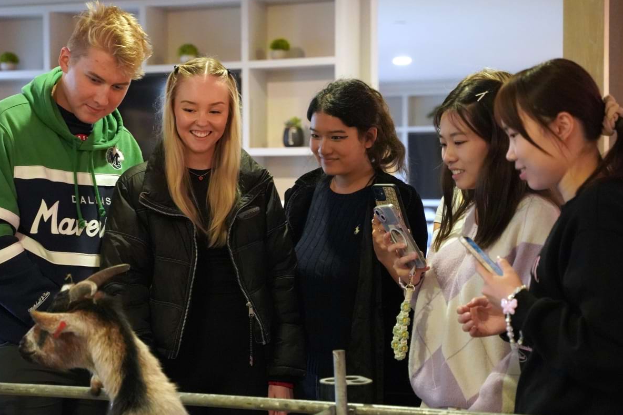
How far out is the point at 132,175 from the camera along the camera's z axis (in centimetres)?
183

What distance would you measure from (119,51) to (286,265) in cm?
71

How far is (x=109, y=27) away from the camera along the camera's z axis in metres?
1.80

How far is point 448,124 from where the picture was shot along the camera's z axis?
5.47 ft

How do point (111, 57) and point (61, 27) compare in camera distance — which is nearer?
point (111, 57)

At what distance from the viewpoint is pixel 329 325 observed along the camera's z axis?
6.62 feet

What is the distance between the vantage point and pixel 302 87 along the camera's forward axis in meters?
4.43

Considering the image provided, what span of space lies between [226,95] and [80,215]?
1.62ft

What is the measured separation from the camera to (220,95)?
6.16 feet

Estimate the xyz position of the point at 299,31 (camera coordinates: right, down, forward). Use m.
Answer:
(-0.07, -1.10, 4.40)

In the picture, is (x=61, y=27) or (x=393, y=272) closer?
(x=393, y=272)

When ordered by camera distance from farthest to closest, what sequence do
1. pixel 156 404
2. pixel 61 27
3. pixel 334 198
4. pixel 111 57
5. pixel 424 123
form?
pixel 424 123, pixel 61 27, pixel 334 198, pixel 111 57, pixel 156 404

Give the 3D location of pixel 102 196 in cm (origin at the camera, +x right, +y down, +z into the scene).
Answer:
(-56, -3, 190)

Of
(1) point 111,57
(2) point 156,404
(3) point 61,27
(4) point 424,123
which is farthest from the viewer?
(4) point 424,123

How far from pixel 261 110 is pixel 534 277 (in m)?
3.37

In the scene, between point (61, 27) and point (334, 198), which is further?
point (61, 27)

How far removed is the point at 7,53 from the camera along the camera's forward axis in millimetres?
4695

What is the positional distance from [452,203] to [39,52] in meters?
3.84

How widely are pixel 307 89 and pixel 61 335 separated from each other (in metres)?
3.44

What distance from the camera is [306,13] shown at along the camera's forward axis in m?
4.36

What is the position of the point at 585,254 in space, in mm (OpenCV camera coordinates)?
(425, 74, 1092)

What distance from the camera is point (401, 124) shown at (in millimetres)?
10979

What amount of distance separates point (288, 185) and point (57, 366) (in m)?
3.40
